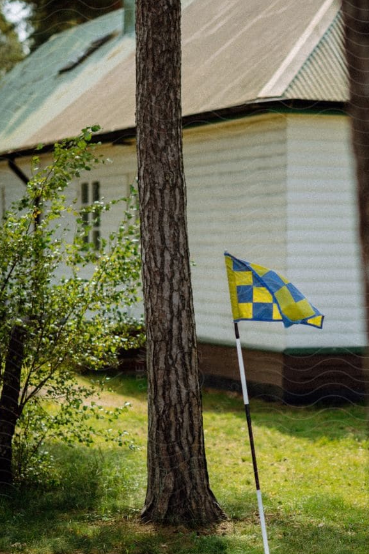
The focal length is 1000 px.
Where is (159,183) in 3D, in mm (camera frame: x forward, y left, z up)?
(6089, 149, 566)

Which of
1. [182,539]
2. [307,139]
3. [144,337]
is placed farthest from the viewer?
[307,139]

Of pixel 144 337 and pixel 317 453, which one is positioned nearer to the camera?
pixel 144 337

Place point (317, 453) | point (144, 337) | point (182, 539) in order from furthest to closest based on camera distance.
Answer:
point (317, 453)
point (144, 337)
point (182, 539)

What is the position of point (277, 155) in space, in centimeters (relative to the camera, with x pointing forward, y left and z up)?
(1106, -103, 135)

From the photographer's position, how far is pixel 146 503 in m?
6.12

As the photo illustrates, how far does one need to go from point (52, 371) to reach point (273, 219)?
5203mm

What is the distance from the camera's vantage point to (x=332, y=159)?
36.3ft

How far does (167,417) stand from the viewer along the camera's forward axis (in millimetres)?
6012

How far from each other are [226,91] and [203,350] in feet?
10.9

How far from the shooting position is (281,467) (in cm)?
771

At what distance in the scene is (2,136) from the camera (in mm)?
20148

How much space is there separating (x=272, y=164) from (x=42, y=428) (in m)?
5.41

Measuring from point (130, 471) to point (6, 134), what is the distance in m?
13.8

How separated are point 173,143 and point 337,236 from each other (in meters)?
5.22

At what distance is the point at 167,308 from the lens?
6.04 metres

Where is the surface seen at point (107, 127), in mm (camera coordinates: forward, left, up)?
(14551, 1109, 2157)

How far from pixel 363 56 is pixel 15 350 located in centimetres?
421

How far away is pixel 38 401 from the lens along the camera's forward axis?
21.7 feet

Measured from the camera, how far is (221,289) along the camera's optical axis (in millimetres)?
12428

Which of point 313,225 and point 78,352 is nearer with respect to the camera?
point 78,352

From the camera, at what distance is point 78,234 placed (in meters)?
6.57
